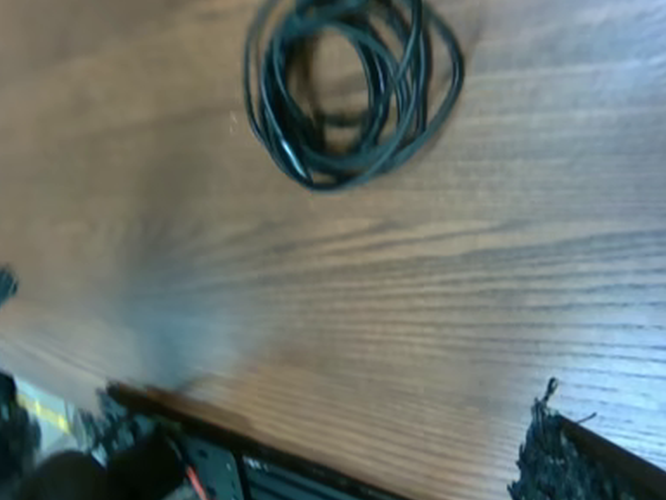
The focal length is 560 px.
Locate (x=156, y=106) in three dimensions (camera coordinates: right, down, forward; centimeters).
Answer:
(-14.8, -12.0, 45.1)

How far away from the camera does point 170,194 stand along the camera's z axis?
47.7cm

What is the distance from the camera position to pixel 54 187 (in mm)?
596

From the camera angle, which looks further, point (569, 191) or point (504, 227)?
point (504, 227)

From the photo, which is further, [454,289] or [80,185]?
[80,185]

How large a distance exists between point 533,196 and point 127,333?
0.453m

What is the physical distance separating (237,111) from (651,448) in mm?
317

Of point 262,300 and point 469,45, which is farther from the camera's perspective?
point 262,300

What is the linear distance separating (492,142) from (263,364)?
0.865 ft

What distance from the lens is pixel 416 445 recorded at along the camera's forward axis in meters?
0.398

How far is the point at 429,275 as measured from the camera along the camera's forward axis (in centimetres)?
35.0

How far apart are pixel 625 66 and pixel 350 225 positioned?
174 mm

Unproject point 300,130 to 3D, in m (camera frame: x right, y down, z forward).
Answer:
(-0.022, -0.076, 0.357)

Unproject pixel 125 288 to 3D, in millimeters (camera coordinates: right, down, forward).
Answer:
(-218, 40, 567)

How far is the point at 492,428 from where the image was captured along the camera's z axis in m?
0.358

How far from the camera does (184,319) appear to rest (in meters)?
0.520

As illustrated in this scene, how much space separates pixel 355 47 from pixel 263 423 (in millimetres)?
325

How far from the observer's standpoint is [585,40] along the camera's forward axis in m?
0.266

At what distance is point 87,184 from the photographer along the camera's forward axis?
0.553 meters

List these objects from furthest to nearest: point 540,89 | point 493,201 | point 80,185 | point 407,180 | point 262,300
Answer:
point 80,185 > point 262,300 > point 407,180 > point 493,201 > point 540,89

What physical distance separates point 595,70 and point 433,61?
0.257 ft

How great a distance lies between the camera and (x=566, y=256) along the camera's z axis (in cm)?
30.1

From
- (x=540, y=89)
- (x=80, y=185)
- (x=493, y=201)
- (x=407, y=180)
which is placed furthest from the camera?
(x=80, y=185)
